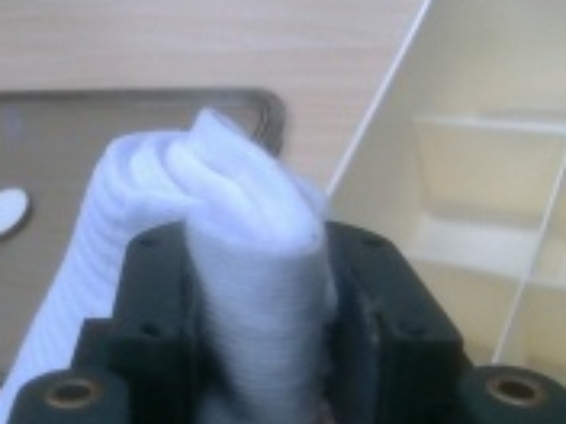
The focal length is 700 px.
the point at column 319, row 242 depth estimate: 0.09 meters
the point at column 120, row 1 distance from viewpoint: 0.51 meters
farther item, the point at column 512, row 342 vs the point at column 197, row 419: The point at column 512, row 342
